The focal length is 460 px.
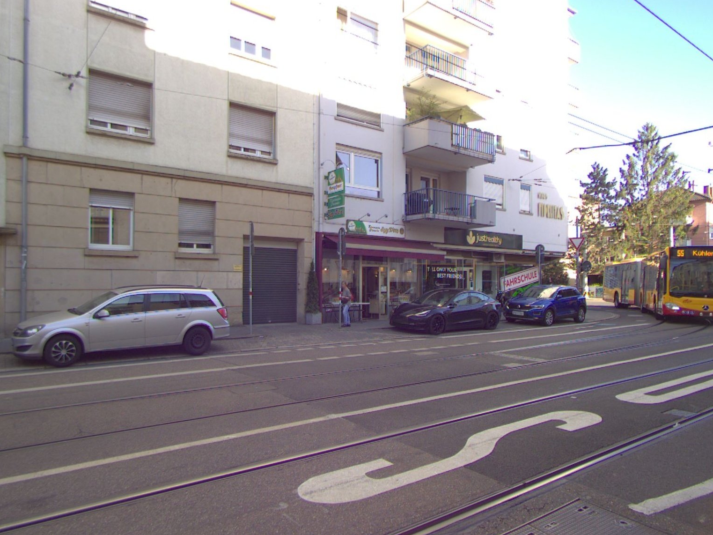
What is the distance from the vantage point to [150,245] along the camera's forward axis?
1331 cm

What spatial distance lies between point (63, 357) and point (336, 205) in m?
10.2

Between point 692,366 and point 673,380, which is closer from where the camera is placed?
point 673,380

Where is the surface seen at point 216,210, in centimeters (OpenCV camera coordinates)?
(-454, -178, 1460)

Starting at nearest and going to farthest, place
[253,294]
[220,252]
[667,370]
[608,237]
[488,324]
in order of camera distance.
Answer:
1. [667,370]
2. [220,252]
3. [253,294]
4. [488,324]
5. [608,237]

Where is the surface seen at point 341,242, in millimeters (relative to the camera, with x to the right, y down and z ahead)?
(-505, -781, 15400)

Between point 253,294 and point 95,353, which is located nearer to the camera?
point 95,353

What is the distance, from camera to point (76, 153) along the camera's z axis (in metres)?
12.1

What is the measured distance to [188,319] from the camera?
10.2 metres

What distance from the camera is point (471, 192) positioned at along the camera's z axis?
22.6m

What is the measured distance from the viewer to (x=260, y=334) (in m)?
13.1

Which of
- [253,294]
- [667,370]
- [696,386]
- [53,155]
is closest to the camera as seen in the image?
[696,386]

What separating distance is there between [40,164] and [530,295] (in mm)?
17446

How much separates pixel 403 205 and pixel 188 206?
10290 mm

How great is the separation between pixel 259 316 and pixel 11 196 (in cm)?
792

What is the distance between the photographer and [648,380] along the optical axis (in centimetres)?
735

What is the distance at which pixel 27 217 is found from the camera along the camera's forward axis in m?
11.4

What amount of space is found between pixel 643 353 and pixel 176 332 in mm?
9992

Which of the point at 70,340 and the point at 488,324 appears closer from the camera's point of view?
the point at 70,340

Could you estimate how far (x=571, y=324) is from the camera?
17.1 m

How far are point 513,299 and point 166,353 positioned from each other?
14.0m

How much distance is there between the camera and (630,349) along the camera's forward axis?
1060cm

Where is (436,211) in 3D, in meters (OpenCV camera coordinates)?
(3.18, -2.16, 18.86)
